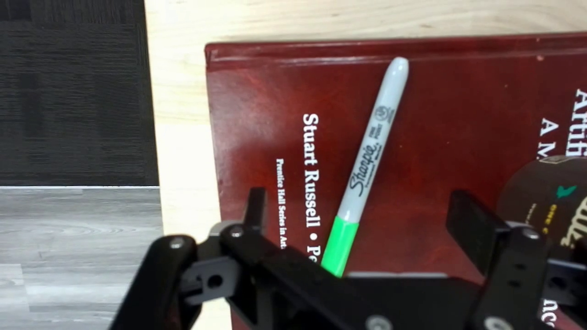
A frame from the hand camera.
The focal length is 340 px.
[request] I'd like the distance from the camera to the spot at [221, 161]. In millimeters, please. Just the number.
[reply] 185
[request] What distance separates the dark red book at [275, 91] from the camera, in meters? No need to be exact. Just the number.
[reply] 0.18
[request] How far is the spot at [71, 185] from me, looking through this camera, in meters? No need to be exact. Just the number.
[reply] 1.15
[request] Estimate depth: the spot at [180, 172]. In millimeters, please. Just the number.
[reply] 223
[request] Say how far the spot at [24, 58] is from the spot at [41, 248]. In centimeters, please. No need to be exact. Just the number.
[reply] 66
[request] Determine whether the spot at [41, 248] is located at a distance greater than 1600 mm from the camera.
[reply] No.
